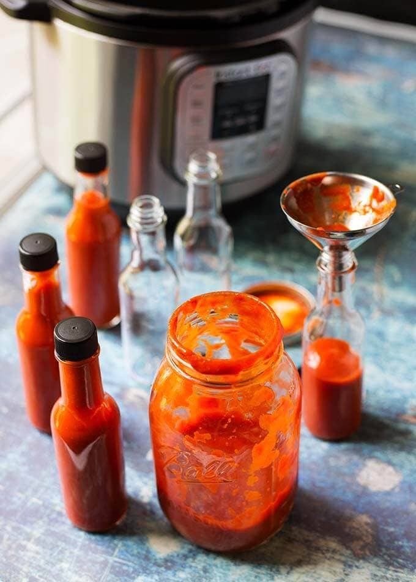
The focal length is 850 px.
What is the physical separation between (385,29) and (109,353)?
0.97 m

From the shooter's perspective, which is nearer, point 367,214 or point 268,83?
point 367,214

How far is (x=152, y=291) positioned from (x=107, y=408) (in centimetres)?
30

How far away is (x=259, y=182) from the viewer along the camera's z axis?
4.04 ft

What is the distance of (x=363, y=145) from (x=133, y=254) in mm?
574

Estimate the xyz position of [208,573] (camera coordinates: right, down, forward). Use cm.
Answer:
(0, 27, 81)

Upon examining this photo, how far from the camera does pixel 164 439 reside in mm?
791

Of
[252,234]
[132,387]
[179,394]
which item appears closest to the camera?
[179,394]

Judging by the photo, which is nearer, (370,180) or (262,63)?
(370,180)

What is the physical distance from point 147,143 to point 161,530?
518 millimetres

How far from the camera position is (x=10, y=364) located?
104 centimetres

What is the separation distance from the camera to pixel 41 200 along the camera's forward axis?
130 cm

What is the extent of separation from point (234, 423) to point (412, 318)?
423 mm

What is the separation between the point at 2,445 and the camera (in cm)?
94

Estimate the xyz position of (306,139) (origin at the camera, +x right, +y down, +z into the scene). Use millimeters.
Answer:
(167, -257, 1443)

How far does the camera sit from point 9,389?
3.30 feet

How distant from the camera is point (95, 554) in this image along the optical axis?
0.83m

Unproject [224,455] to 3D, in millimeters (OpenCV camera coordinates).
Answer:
(15, 148, 765)

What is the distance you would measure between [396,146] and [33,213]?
604 millimetres

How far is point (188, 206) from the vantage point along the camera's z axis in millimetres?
1088

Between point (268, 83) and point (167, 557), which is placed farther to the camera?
point (268, 83)

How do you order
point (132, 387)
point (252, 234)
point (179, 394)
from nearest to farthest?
point (179, 394)
point (132, 387)
point (252, 234)

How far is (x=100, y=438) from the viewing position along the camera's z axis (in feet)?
2.59
